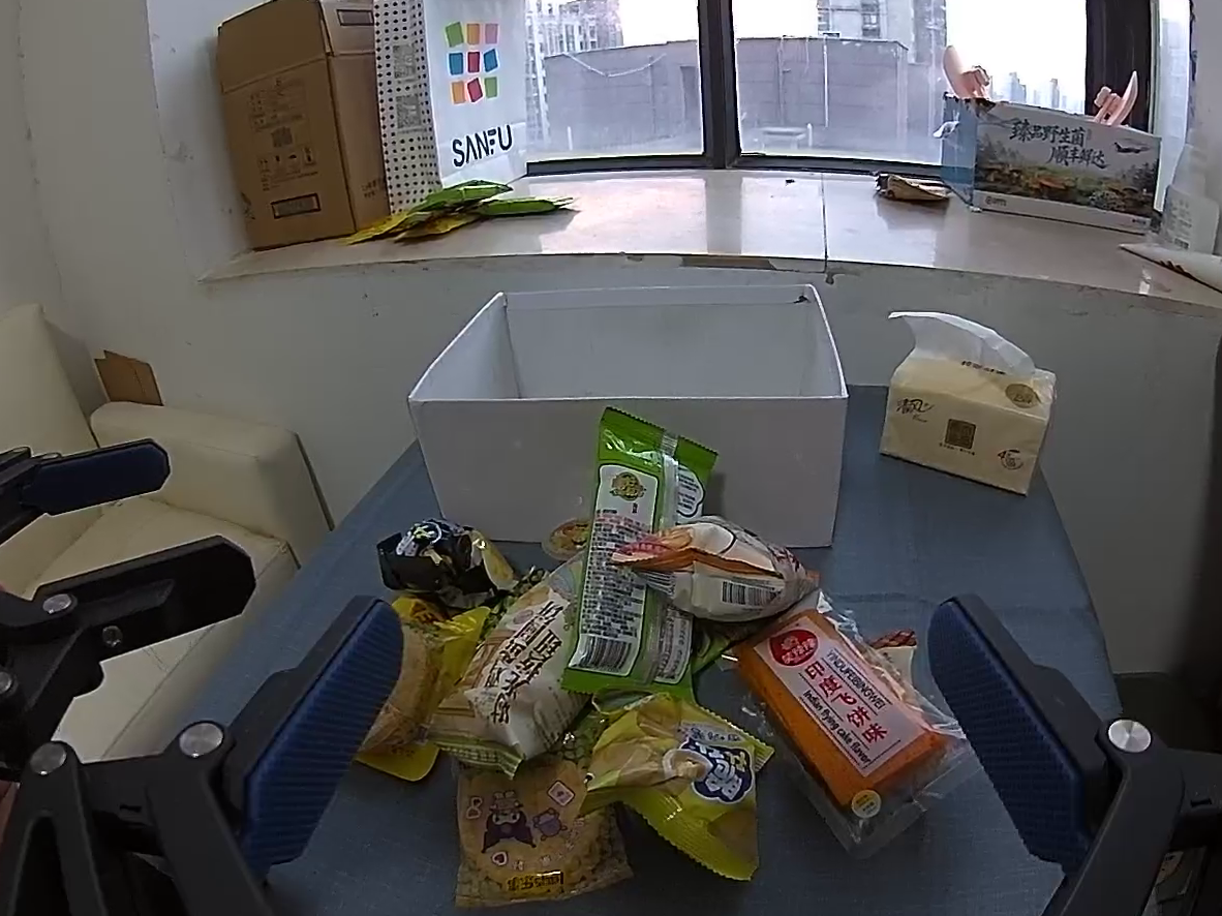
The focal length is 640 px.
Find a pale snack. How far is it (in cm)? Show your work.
Location: (713, 570)
Opposite edges: (646, 536), (788, 607)
Size in the image = sqrt((788 - 646)**2 + (607 - 536)**2) = 159 px
Real size ~ 7.3 cm
Distance = focal length * real size / size in the image = 640 * 7.3 / 159 = 29.4 cm
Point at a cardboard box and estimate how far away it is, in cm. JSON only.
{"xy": [295, 61], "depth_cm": 70.4}
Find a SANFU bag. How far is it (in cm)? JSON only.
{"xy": [450, 28], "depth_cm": 82.0}
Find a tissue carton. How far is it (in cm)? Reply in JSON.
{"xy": [967, 406], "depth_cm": 45.2}
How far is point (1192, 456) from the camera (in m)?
0.56
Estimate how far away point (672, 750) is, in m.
0.24
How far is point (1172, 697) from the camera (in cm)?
70.1
